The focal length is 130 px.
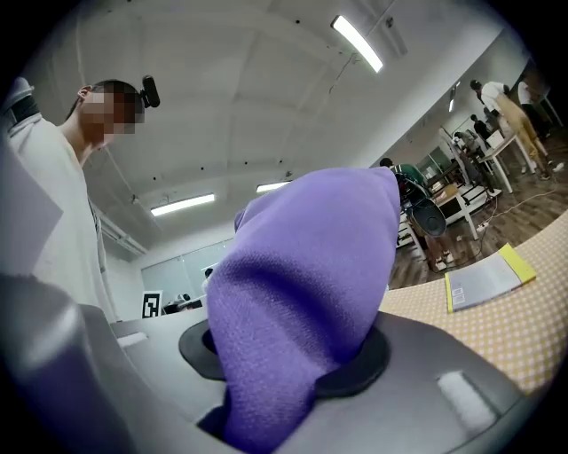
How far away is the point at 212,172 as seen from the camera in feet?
9.008

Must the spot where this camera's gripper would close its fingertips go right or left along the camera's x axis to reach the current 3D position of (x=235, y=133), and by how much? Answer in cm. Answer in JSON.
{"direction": "left", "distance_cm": 95.7}

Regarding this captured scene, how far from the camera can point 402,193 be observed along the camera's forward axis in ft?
3.958

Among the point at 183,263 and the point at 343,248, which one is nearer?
the point at 343,248

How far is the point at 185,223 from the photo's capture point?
3.023 meters

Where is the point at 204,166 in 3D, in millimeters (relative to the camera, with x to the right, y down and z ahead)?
(-1737, -1380, 2502)

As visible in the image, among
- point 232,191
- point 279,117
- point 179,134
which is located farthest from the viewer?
point 232,191

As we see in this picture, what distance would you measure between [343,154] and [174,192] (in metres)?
4.368

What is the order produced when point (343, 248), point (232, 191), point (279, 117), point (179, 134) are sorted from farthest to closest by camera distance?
1. point (232, 191)
2. point (279, 117)
3. point (179, 134)
4. point (343, 248)

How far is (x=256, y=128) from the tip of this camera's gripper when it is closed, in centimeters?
313.2

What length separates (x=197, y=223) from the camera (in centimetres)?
315.8

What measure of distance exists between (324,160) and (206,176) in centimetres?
334.7

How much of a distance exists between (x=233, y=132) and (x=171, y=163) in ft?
4.500

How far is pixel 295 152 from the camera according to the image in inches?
134.97

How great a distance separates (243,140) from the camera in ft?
8.057

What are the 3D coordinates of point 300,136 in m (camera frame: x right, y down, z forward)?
(0.404, -2.361, 3.000)

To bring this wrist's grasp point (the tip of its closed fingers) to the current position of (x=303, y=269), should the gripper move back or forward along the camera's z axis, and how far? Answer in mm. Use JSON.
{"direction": "back", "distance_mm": 48}

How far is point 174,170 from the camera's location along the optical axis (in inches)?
85.03

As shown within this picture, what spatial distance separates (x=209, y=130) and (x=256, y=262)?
2.910m

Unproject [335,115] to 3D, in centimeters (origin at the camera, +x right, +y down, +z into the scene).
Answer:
(127.8, -284.2, 262.0)

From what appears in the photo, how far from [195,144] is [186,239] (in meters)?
2.188

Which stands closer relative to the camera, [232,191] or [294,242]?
[294,242]

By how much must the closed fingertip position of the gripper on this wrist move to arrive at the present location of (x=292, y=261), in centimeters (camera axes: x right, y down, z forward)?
(1.1, -3.9, -4.7)

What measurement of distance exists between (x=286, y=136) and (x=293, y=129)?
23.6 cm

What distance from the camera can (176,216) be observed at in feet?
9.466

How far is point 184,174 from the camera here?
2364mm

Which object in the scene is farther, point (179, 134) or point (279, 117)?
point (279, 117)
